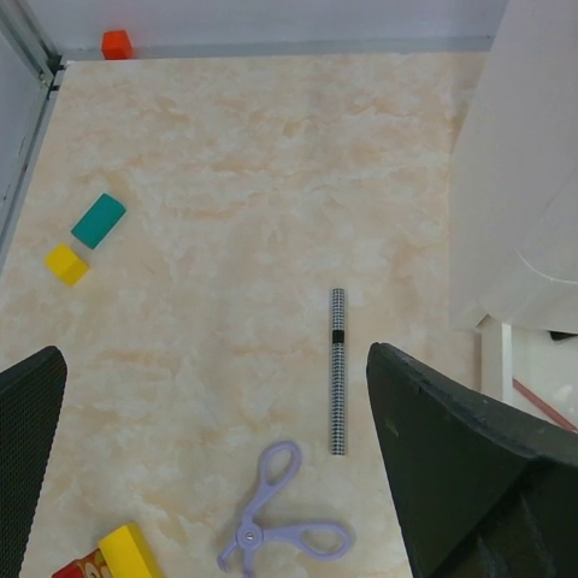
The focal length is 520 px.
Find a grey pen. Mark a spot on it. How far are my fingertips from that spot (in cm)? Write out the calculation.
Where the fingertips would meet: pixel (215, 357), depth ≈ 14.9 cm
Grey pen: pixel (337, 372), depth ≈ 40.3 cm
Ahead = object depth - fingertip depth = 40.3 - 14.9 = 25.4 cm
Right of the fingertips ≈ 9.5 cm
Down from the fingertips ≈ 4.5 cm
Straight-line distance = sqrt(ahead^2 + right^2 + down^2) = sqrt(25.4^2 + 9.5^2 + 4.5^2) = 27.5 cm
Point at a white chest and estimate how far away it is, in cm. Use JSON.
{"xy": [564, 217], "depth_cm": 21.5}
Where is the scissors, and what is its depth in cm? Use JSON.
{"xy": [249, 535], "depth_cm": 36.4}
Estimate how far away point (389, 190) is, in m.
0.452
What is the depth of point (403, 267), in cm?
42.5
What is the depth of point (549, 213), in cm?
22.3
